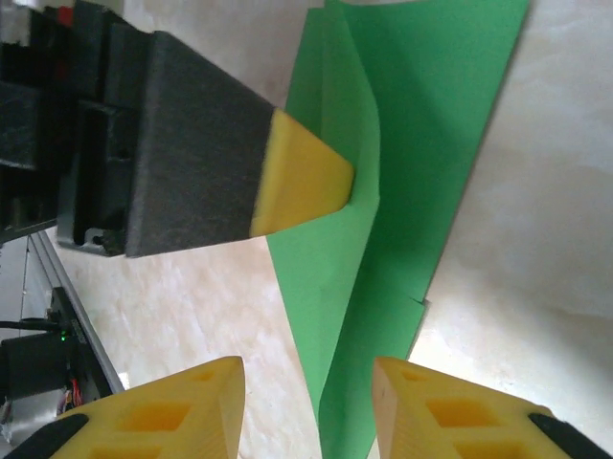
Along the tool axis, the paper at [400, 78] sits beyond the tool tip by 7.9 cm.
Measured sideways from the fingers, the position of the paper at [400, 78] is 3.4 cm to the right.
